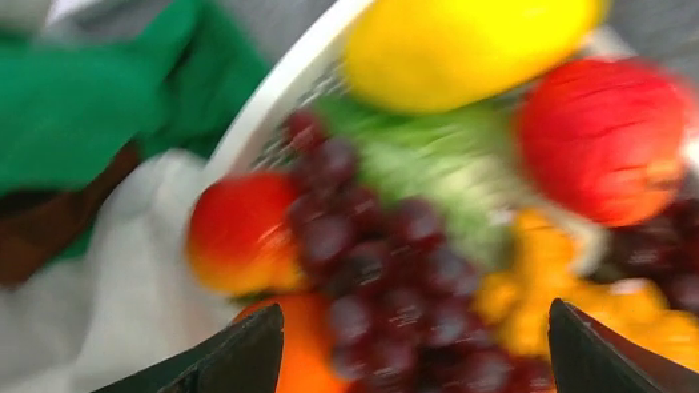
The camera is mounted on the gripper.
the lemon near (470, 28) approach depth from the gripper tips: 11.0 cm
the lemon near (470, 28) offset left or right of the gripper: Right 2.1 cm
